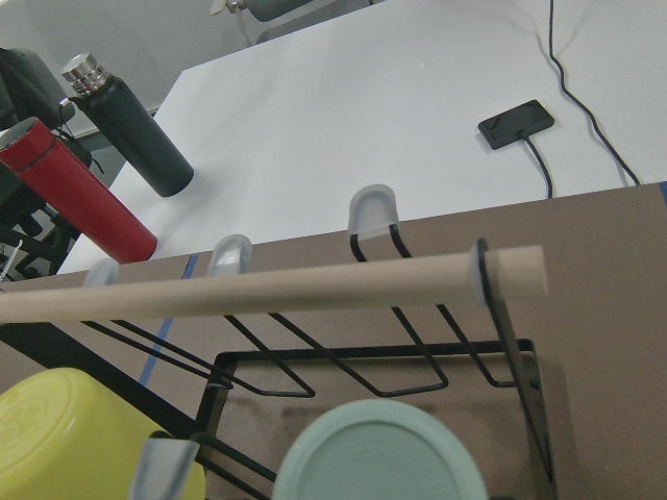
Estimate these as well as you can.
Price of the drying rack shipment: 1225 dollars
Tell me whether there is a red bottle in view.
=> Yes, there is.
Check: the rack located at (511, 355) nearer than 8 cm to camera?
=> no
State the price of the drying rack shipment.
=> The drying rack shipment costs 1225 dollars.
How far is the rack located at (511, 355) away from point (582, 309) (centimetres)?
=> 16.2 cm
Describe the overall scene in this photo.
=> A black wire rack with a pale wooden rod stands on a brown surface, with a yellow cup-like item and a pale green round item near it. Behind it is a white tabletop holding a red bottle, a dark bottle with a silver cap, and a small black device with a cable. Some dark objects and a grey floor are visible beyond the table.
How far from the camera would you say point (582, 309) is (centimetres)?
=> 29.9 cm
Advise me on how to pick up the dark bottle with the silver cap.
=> Grip it firmly around the middle of its body and lift it straight up, keeping it upright.
